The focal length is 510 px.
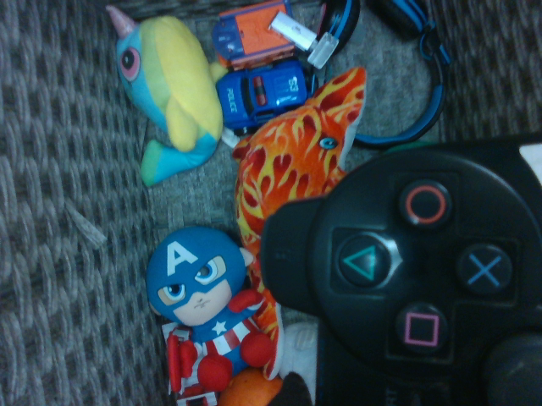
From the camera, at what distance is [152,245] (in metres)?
0.585

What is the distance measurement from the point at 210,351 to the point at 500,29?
16.18 inches

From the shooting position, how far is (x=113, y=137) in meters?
0.526

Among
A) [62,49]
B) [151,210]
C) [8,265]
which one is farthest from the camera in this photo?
[151,210]

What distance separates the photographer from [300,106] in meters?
0.539

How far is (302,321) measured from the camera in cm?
55.7

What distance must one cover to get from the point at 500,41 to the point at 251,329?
359 mm

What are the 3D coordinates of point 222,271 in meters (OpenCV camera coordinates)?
(-0.050, 0.075, 0.517)

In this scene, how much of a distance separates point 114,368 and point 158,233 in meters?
0.188

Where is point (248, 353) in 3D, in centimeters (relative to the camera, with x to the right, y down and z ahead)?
(-2.4, 16.0, 52.5)

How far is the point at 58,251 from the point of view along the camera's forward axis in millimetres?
378

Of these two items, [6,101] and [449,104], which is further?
[449,104]

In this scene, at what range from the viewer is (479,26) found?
0.472 meters

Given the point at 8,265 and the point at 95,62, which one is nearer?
the point at 8,265

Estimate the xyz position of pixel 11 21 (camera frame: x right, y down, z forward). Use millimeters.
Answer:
(-185, -125, 367)

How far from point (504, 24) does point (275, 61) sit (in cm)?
22.2

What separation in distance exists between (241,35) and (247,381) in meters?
0.356

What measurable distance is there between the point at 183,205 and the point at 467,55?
0.342 metres

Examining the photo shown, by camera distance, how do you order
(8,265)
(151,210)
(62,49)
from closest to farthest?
(8,265) < (62,49) < (151,210)

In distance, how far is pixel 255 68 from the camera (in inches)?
21.73

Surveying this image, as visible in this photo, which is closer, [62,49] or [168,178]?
[62,49]

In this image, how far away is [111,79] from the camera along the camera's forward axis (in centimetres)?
54.4

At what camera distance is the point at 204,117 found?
0.538m
